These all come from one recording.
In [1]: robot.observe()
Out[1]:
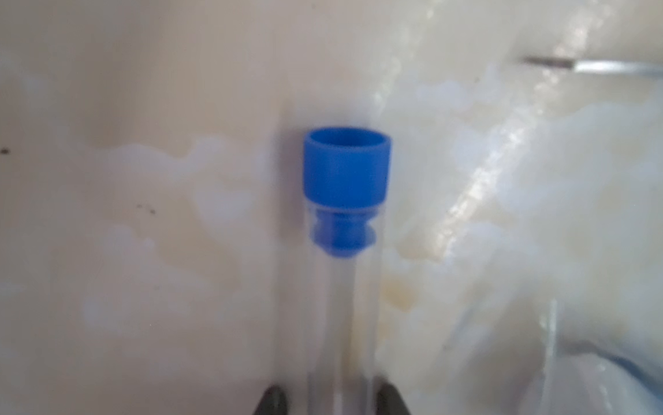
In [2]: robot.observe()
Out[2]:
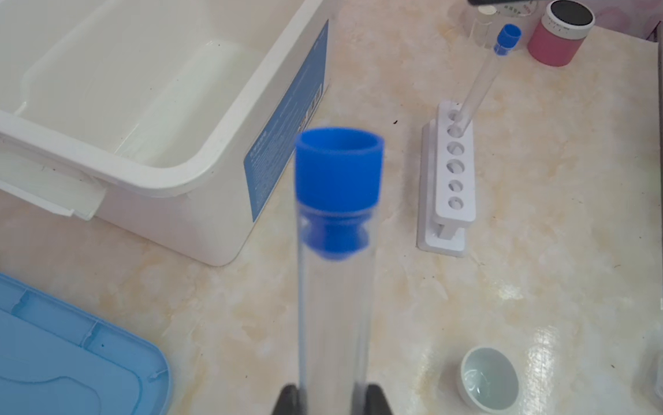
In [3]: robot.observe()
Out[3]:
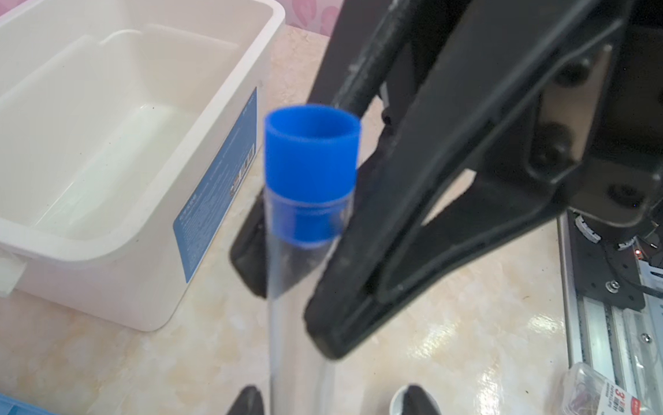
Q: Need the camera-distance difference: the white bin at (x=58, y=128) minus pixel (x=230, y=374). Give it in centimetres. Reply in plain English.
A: Relative to the camera, the white bin at (x=58, y=128) is deeper than pixel (x=230, y=374) by 6 cm.
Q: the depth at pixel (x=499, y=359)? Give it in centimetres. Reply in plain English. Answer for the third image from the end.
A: The distance from the camera to pixel (x=499, y=359) is 10 cm.
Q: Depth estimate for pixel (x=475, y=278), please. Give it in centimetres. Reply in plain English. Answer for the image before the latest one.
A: The range from the camera to pixel (x=475, y=278) is 38 cm.
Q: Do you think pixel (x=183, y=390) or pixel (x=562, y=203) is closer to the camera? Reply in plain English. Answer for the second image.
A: In the depth comparison of pixel (x=183, y=390) and pixel (x=562, y=203), the closer one is pixel (x=183, y=390).
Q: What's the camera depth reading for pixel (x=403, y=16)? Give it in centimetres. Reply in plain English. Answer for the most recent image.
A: The estimated depth of pixel (x=403, y=16) from the camera is 8 cm.
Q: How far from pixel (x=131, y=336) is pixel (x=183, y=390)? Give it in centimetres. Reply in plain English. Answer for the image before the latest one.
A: As the crow flies, pixel (x=183, y=390) to pixel (x=131, y=336) is 6 cm.
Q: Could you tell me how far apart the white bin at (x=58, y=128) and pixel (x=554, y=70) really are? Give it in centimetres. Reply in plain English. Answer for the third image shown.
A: The Euclidean distance from the white bin at (x=58, y=128) to pixel (x=554, y=70) measures 49 cm.
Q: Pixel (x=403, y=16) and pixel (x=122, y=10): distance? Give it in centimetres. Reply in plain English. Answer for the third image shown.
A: The estimated distance from pixel (x=122, y=10) to pixel (x=403, y=16) is 49 cm.
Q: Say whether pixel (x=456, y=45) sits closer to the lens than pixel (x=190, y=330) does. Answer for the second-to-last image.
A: no
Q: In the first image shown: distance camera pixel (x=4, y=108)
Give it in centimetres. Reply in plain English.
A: The z-distance from the camera to pixel (x=4, y=108) is 7 cm.
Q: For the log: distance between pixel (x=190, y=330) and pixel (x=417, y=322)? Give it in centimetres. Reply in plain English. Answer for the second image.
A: Straight-line distance, pixel (x=190, y=330) to pixel (x=417, y=322): 20 cm.
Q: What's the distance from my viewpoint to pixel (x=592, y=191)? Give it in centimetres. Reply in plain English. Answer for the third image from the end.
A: Pixel (x=592, y=191) has a depth from the camera of 8 cm.
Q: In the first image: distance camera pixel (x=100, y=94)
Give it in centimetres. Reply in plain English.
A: The estimated depth of pixel (x=100, y=94) from the camera is 7 cm.
